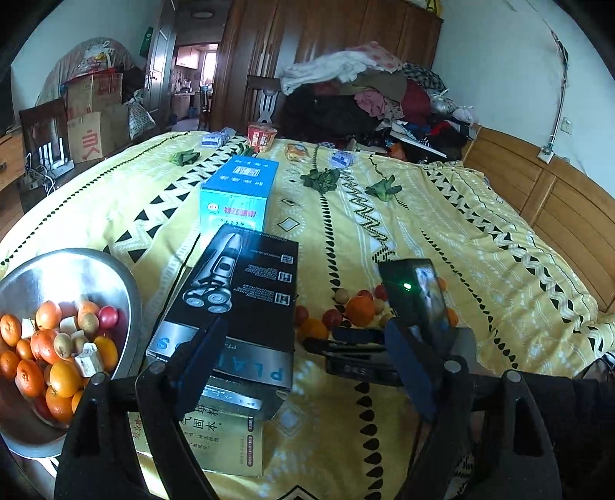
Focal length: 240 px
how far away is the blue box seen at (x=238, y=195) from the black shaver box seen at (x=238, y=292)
It's about 4.7 inches.
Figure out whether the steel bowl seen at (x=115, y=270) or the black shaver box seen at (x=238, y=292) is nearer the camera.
The black shaver box is nearer.
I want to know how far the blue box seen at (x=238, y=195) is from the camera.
It's about 9.9 inches away.
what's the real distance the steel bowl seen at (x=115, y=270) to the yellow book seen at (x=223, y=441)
They're about 8.6 inches apart.
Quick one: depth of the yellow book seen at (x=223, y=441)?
Close to 5.5 inches.
